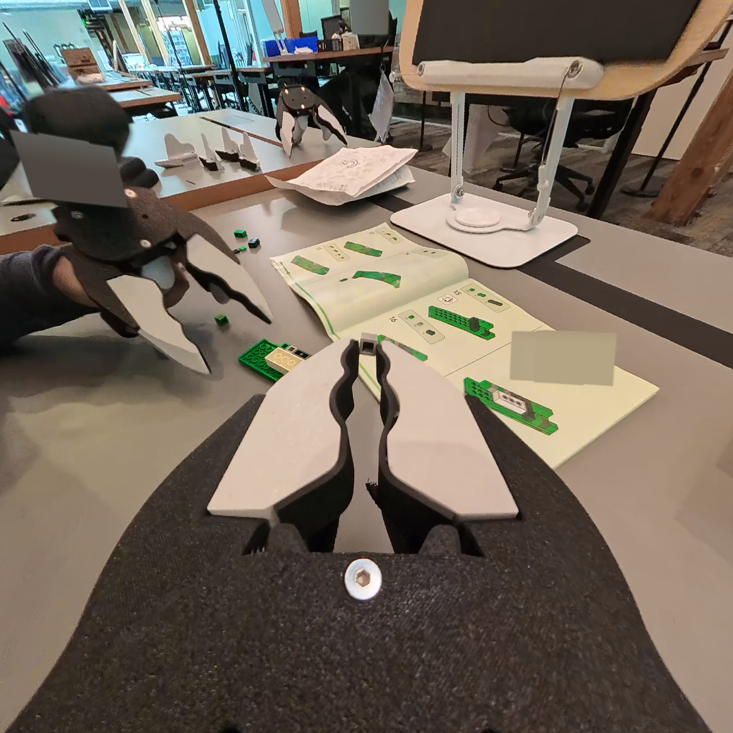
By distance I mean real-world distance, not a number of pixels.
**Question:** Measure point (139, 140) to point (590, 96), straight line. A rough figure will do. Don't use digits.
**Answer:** One hundred twenty-two centimetres.

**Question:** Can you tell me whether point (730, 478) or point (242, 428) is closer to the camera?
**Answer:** Point (242, 428).

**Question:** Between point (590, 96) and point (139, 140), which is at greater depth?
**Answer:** Point (139, 140).

